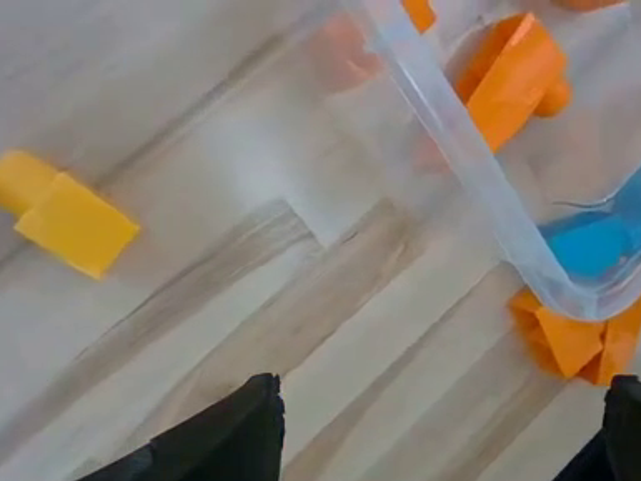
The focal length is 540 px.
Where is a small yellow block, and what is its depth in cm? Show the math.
Pixel: (69, 222)
Edge pixels: (33, 242), (76, 181)
Size in pixels = sqrt((76 - 33)^2 + (242 - 181)^2) = 75 px
Actual size ≈ 3.1 cm
Depth = focal length * actual size / size in pixels = 540 * 3.1 / 75 = 22.3 cm
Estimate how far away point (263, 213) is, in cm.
29.1
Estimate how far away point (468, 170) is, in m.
0.172
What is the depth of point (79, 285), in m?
0.262
